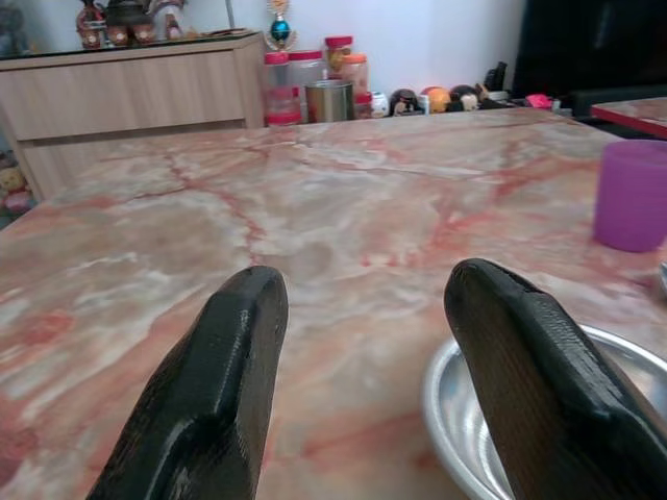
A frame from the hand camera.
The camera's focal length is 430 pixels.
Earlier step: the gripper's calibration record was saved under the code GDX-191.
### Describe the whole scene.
Two dark gripper fingers reach over a glossy table with a swirling reddish and cream pattern, with a shiny metal bowl and a plastic cup on the right side. Behind the table are a light wood cabinet with ornaments on top, some lidded containers and a row of small round-headed figures. A large dark screen-like panel stands at the upper right against a pale wall.

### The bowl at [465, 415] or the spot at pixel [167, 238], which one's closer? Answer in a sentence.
That's the bowl at [465, 415].

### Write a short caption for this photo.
A black two-fingered gripper hovers over a marble-patterned table in a home.

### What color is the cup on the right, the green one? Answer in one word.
Purple

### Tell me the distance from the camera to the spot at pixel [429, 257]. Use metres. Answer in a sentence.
The spot at pixel [429, 257] sits about 0.379 metres away.

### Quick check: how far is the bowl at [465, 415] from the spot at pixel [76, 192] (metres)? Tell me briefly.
0.625 metres

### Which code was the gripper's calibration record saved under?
It was saved under GDX-191.

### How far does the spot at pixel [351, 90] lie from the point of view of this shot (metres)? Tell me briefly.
About 1.258 metres.

